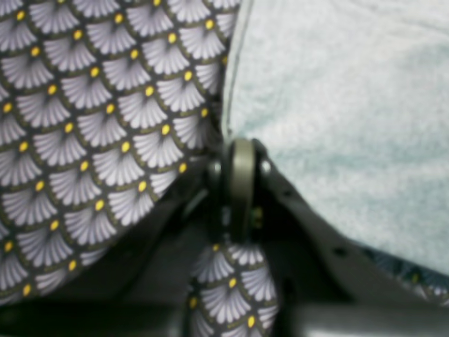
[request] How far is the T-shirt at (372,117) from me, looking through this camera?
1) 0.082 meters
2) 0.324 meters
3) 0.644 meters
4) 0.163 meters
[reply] 4
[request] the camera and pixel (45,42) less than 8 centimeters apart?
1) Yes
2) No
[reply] 2
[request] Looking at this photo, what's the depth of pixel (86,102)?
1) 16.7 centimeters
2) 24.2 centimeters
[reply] 1
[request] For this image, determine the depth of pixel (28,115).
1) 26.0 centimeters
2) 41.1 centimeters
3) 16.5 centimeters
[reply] 3
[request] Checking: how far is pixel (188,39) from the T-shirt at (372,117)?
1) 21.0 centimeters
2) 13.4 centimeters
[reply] 2
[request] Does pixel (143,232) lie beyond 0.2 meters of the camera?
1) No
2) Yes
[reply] 1
